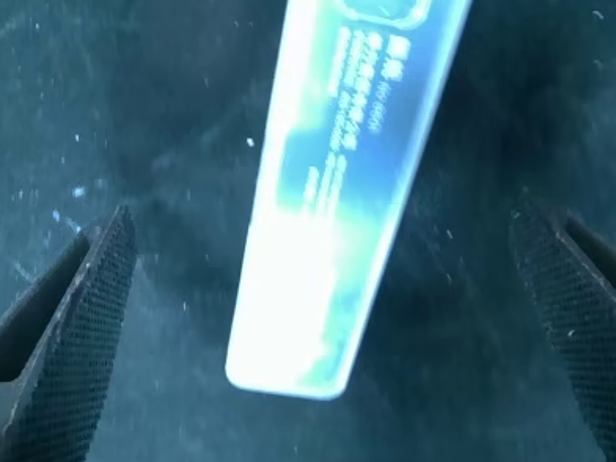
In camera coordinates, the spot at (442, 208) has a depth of 134 mm.
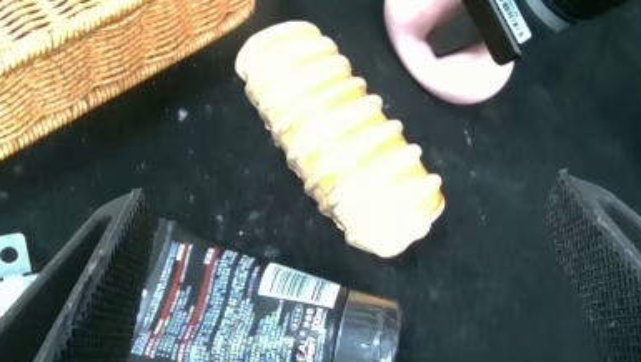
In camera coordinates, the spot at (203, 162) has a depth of 299 mm.
